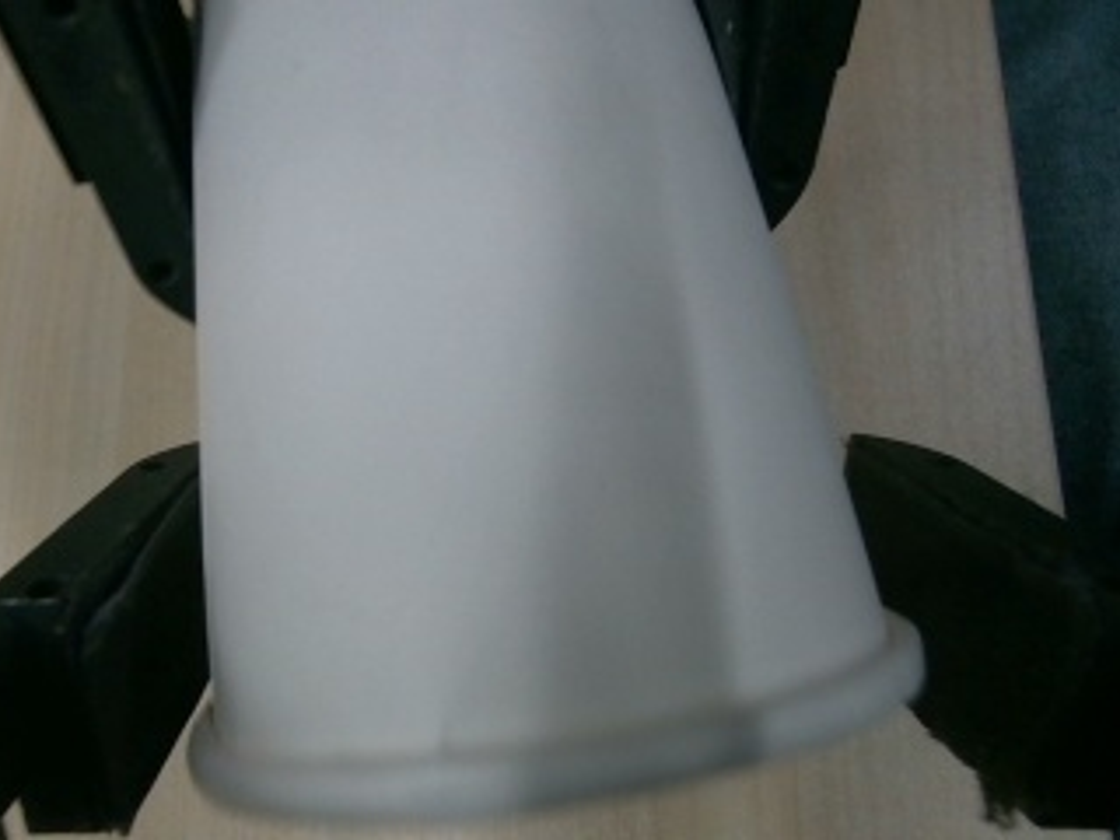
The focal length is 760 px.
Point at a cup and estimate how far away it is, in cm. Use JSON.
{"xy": [505, 390], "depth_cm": 5.9}
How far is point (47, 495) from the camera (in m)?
0.177
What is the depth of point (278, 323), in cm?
6.6
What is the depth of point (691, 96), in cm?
6.8
